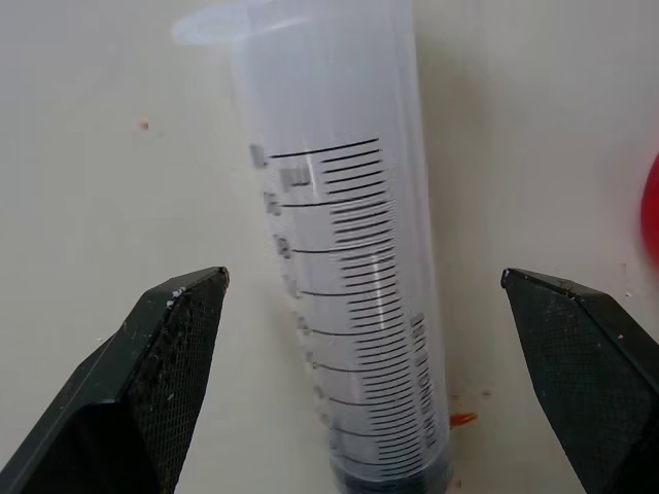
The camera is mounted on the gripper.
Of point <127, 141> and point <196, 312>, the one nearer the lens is point <196, 312>.
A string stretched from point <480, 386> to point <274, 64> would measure 0.10 m.
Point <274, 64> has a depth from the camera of 0.08 m.
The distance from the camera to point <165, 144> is 0.11 m.
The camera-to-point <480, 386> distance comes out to 0.12 m.
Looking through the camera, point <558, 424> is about 0.08 m away.
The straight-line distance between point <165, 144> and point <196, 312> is 0.05 m.
